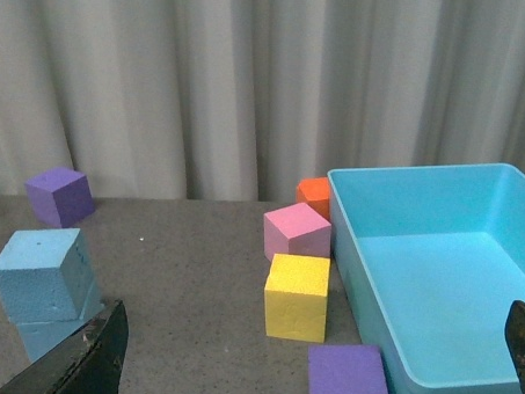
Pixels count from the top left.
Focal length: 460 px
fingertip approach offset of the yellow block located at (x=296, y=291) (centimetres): 25.8
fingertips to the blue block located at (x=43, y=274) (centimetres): 33.1
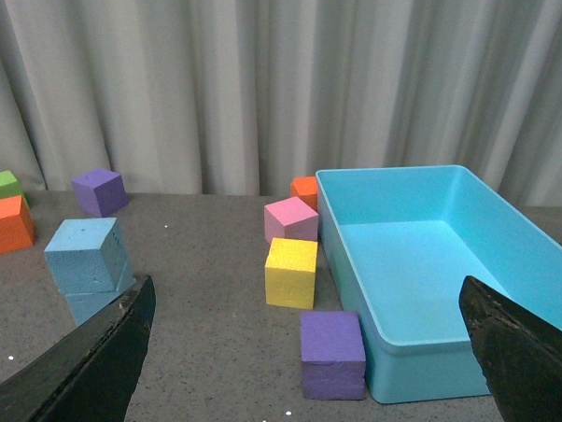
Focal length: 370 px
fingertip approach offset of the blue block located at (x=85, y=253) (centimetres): 21.7
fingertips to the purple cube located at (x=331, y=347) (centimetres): 26.8
